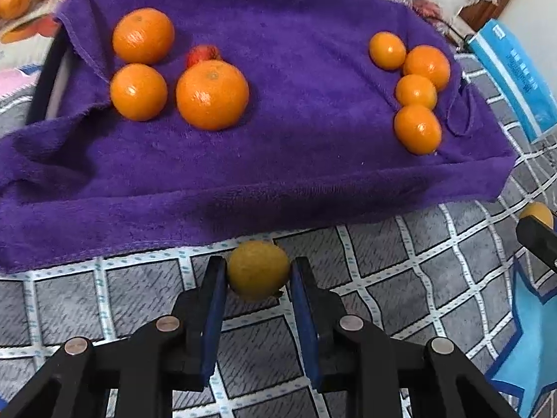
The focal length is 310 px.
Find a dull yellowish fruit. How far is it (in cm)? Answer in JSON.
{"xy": [258, 271], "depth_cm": 11.0}
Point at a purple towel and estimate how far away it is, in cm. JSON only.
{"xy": [293, 151], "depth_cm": 17.5}
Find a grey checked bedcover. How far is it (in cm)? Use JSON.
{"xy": [74, 320], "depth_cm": 11.2}
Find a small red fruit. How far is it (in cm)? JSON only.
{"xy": [203, 54], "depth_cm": 17.0}
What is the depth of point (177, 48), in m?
0.199
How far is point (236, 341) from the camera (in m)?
0.125
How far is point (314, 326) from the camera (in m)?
0.077
